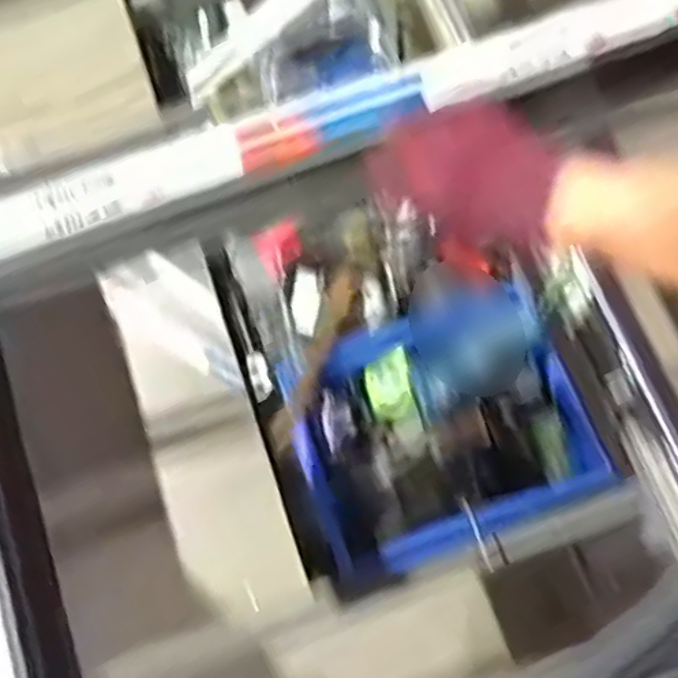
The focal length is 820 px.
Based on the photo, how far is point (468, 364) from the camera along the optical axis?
1.01 meters

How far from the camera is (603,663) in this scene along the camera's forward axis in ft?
2.73

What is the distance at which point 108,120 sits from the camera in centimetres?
181.1

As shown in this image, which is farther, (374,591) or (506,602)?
(506,602)

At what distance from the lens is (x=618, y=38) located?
662mm

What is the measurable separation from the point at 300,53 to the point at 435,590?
0.92 metres

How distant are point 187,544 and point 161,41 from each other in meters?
0.87

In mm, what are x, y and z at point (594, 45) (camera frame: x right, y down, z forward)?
(207, -238, 661)

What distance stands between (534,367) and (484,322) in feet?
0.27

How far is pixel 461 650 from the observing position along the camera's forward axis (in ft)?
4.62

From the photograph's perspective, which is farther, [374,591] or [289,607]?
[289,607]

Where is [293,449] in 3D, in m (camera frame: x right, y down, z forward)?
(-0.055, 0.135, 0.999)

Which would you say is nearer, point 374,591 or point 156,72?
point 374,591

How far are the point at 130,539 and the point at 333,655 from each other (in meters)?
0.41

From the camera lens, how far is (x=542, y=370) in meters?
1.01

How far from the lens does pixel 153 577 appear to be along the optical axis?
1.45 meters

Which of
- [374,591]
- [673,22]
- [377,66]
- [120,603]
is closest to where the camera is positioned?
[673,22]

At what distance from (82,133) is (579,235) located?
4.991ft

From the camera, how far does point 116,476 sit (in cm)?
149.1

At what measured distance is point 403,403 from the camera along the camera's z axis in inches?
40.08

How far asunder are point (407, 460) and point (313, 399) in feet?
0.46

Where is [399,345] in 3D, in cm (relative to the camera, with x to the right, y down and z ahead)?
(7.7, 0.9, 103.9)

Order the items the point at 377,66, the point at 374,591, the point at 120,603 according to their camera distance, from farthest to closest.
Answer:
the point at 120,603 → the point at 377,66 → the point at 374,591
